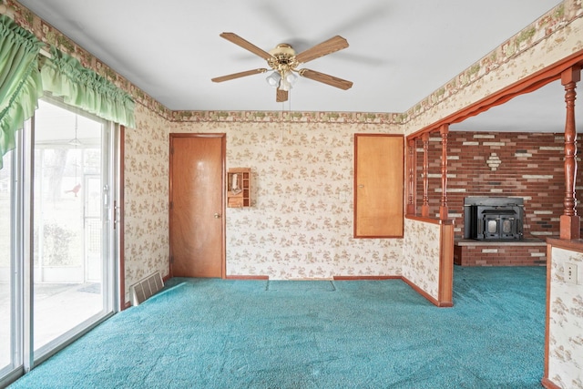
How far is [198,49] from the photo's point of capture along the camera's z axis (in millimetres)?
2324

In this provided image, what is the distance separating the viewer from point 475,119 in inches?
162

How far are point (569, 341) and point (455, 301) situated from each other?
1575 millimetres

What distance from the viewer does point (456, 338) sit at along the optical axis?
242 centimetres

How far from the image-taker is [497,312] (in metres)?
2.91

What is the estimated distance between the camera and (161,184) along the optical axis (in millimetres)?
3822

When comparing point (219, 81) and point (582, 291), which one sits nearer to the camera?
point (582, 291)

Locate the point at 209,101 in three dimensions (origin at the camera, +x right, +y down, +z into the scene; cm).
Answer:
(-102, -117, 362)

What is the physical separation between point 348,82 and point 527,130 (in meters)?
4.31

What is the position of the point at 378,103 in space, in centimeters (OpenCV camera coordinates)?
(110, -116, 365)

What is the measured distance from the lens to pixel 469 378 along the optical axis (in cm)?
192

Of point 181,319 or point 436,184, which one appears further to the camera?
point 436,184

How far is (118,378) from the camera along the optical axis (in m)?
1.91

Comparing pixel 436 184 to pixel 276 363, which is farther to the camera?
pixel 436 184

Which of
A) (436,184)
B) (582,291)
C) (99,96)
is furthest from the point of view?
(436,184)

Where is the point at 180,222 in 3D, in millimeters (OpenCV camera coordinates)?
(-1557, 397, 4047)

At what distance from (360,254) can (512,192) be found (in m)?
3.08

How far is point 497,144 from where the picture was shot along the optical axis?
16.1ft

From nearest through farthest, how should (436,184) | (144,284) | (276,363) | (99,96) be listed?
(276,363) < (99,96) < (144,284) < (436,184)

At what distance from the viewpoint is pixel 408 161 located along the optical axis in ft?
13.3

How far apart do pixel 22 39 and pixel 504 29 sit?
10.2 feet

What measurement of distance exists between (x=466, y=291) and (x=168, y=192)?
4.08 metres

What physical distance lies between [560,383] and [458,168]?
3.70m
